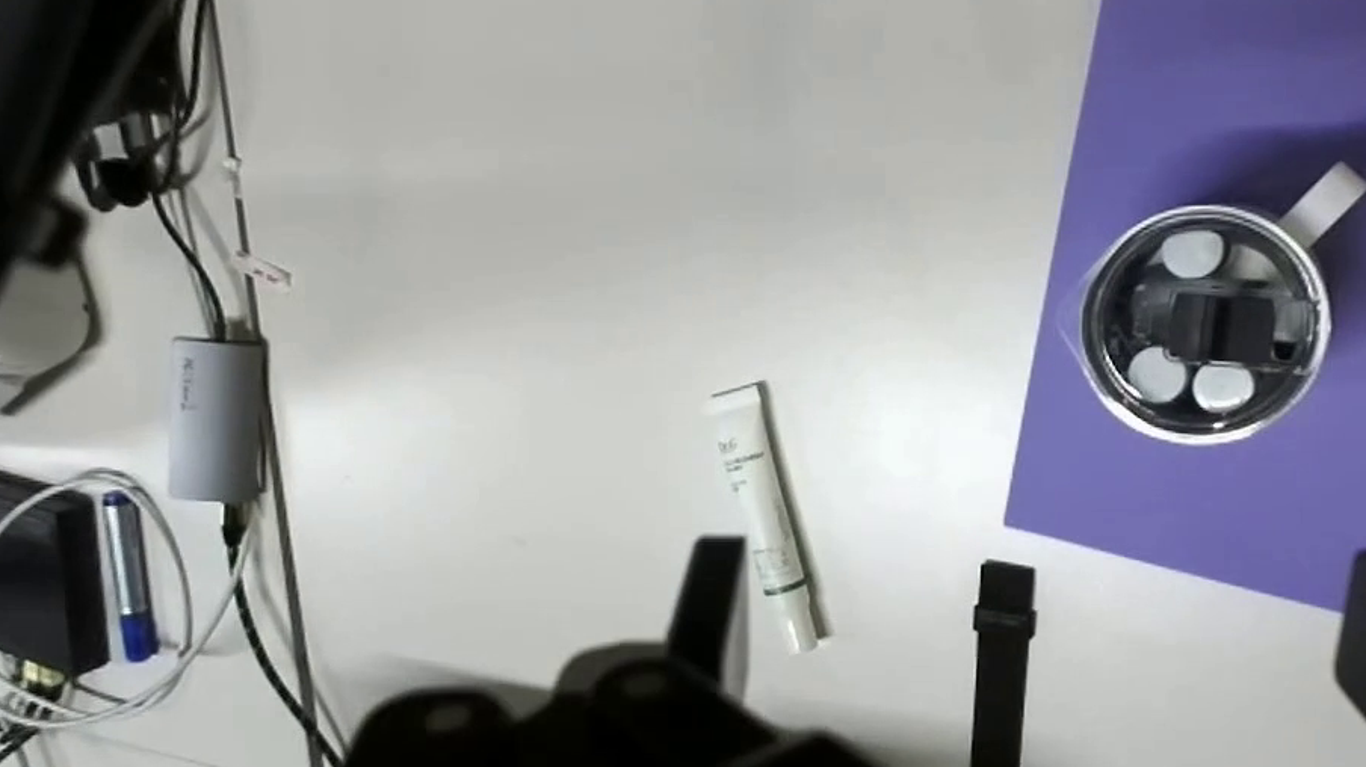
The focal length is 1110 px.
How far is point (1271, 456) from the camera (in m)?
0.49
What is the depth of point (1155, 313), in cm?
40.8
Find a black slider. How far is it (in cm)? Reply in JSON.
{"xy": [1223, 328], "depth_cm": 39.4}
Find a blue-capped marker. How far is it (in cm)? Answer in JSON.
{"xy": [130, 574], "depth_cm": 79.5}
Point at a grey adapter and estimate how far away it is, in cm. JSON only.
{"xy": [215, 422], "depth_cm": 70.2}
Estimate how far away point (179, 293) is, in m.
0.73
